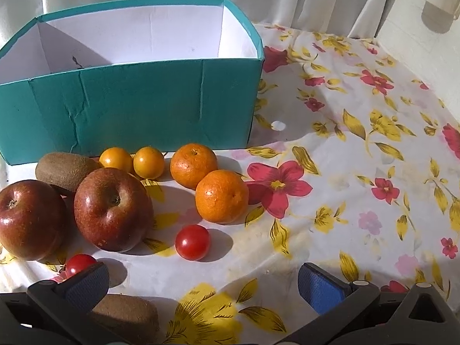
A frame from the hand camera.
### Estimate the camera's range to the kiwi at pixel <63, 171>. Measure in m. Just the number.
0.242

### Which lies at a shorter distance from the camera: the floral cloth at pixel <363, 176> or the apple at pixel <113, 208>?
apple

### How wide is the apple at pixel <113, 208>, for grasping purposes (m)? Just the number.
0.065

